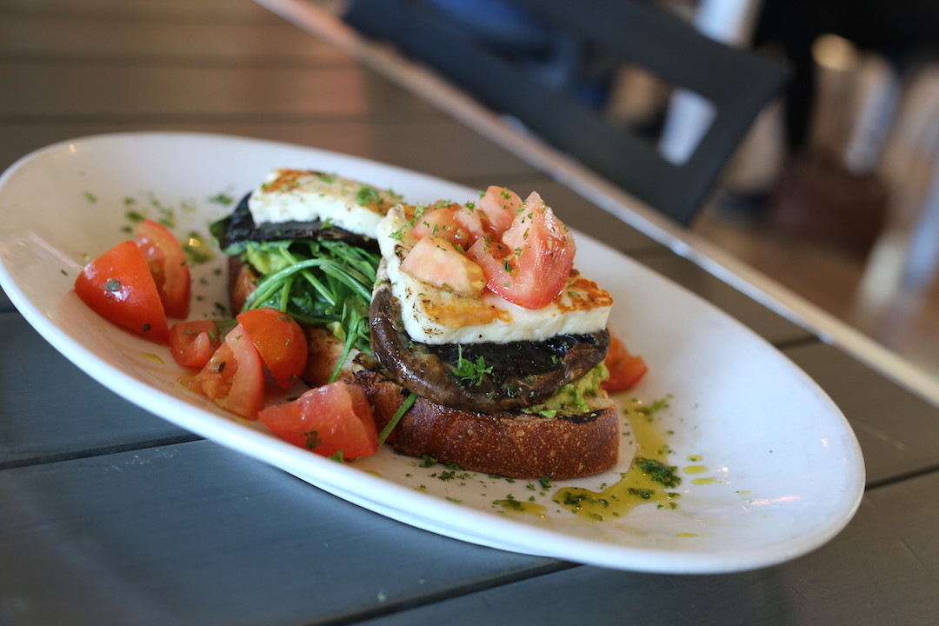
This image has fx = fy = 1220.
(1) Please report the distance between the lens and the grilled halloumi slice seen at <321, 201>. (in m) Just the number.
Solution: 0.501
